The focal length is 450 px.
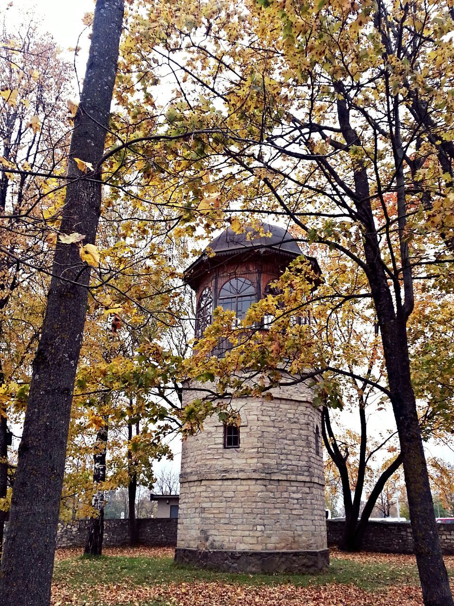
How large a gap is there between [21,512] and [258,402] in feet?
33.2

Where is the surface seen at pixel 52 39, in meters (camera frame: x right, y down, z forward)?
(-4.10, -6.18, 10.57)

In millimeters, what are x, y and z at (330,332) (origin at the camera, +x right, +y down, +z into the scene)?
(2188, 616, 9547)

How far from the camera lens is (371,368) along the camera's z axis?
18.3 m

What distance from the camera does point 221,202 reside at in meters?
4.82

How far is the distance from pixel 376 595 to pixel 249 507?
3475 millimetres

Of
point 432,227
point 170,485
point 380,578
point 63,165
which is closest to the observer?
point 432,227

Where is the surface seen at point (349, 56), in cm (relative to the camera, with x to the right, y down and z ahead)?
(144, -290, 529)

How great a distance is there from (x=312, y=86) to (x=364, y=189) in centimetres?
275

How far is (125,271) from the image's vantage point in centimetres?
501

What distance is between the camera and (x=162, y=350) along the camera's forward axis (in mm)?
5758

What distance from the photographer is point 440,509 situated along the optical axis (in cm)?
6731

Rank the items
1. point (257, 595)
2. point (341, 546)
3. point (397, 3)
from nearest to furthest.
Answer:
point (397, 3), point (257, 595), point (341, 546)

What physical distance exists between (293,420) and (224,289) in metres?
4.43

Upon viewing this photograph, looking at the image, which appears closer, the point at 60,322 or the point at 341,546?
the point at 60,322

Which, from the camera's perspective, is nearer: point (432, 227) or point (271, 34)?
point (432, 227)

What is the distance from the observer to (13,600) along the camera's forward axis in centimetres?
260

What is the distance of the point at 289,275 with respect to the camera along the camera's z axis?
7.61m

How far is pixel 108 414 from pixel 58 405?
2835mm

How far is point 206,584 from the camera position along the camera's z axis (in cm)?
997

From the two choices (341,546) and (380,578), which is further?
(341,546)

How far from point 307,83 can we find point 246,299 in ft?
27.0

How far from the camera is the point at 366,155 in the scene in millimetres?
5988
